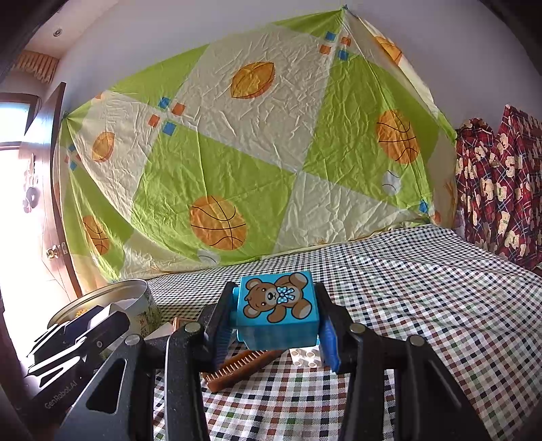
Distance of pixel (x=131, y=264) from the lens?
A) 146.8 centimetres
B) 60.2 centimetres
C) 229.2 centimetres
D) 94.0 centimetres
B

Need to know the nearer one: pixel (x=431, y=246) or pixel (x=255, y=191).
A) pixel (x=431, y=246)
B) pixel (x=255, y=191)
A

Does pixel (x=242, y=163) fall at a range of less than 76 centimetres from the camera?
A) No
B) Yes
B

How far away from the viewer does pixel (x=370, y=79) sit?
A) 43.5 centimetres
B) 30.5 centimetres
A

